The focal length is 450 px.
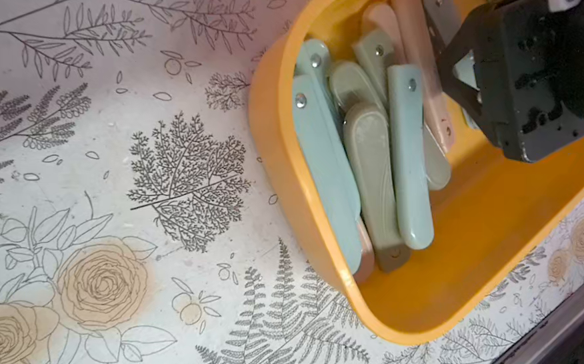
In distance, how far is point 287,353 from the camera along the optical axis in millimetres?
258

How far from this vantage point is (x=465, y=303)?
0.748ft

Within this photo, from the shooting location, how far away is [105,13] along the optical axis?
203mm

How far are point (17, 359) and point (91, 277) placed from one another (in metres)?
0.041

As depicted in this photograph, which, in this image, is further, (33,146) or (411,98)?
(411,98)

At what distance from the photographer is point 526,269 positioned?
0.352m

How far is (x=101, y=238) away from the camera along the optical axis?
0.209m

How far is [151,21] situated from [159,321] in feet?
0.440

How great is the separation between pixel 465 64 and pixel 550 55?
55 mm

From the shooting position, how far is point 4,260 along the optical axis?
193 mm

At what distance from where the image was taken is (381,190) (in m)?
0.244

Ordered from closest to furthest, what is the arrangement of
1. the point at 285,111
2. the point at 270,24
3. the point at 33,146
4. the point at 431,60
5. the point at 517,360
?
the point at 285,111 → the point at 33,146 → the point at 270,24 → the point at 431,60 → the point at 517,360

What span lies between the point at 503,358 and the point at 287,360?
0.199 meters

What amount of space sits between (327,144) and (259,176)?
0.140 feet

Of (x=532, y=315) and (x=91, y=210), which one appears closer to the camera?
(x=91, y=210)

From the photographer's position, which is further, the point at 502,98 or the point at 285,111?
the point at 502,98

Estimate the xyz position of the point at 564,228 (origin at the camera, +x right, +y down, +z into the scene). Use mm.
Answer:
(235, 38, 370)

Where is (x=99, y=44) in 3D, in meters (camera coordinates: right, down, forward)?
(-0.084, -0.056, 0.203)

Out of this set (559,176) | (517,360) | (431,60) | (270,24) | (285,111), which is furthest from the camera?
(517,360)

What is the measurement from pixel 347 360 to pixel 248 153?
0.138 m

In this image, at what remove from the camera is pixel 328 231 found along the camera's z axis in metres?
0.185

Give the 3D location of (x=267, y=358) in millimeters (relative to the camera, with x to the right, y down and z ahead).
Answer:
(-13, 93, 253)

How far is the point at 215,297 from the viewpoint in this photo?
236 mm
